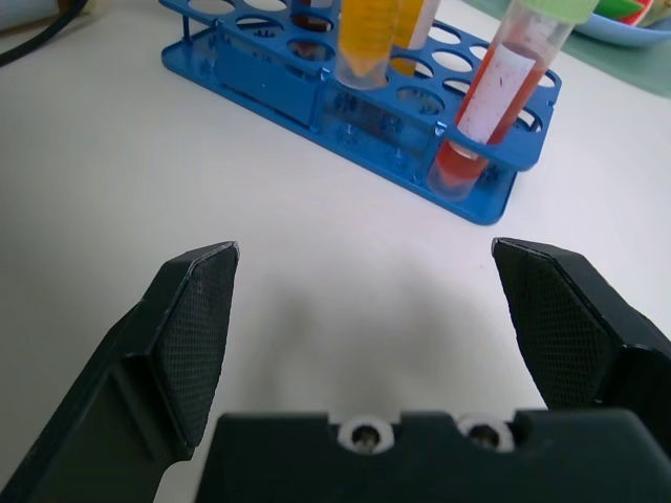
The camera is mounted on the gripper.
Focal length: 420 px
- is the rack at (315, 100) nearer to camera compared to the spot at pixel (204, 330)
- no
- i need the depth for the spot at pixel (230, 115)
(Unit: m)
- 0.254 m
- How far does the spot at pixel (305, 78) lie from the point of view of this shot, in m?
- 0.234 m
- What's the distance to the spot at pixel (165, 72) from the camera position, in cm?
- 26.6 cm
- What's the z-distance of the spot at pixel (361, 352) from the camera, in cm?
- 16.9 cm
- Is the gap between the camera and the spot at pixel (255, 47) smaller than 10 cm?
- no
